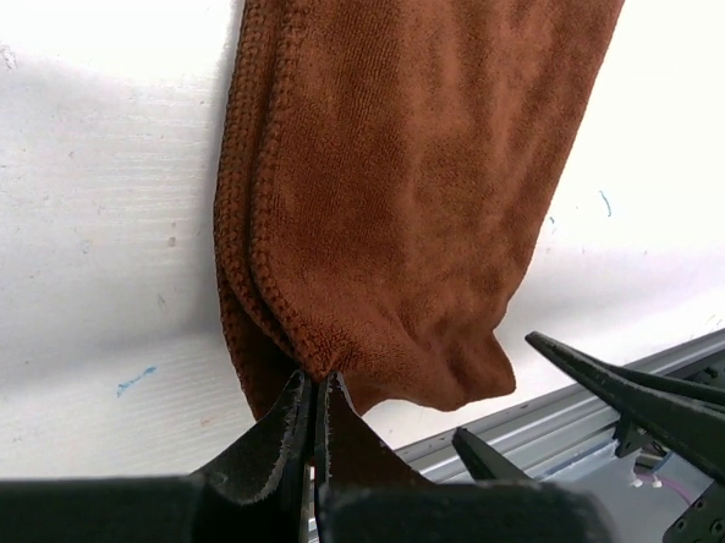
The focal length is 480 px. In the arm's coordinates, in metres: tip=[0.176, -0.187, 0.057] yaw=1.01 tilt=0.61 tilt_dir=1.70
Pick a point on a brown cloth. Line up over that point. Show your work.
Brown cloth: at (400, 131)
Where the gripper would land: (311, 365)
Offset right in the picture ≈ 0.048 m
Offset up in the picture ≈ 0.066 m
Picture right, in the arm's axes = (cos(yaw), sin(yaw)) = (cos(1.01), sin(1.01)) = (0.532, 0.847)
Picture up, in the arm's axes = (-sin(yaw), cos(yaw)) = (-0.847, 0.532)
Move = offset right * picture right + offset up * picture up = 0.048 * (0.532, 0.847) + 0.066 * (-0.847, 0.532) = (-0.030, 0.076) m
Target = tip + move = (0.176, -0.187) + (-0.030, 0.076) = (0.146, -0.111) m
Distance to move = sqrt((-0.030)^2 + 0.076^2) = 0.082 m
Lined up already (within 0.02 m)? 0.082 >= 0.02, so no
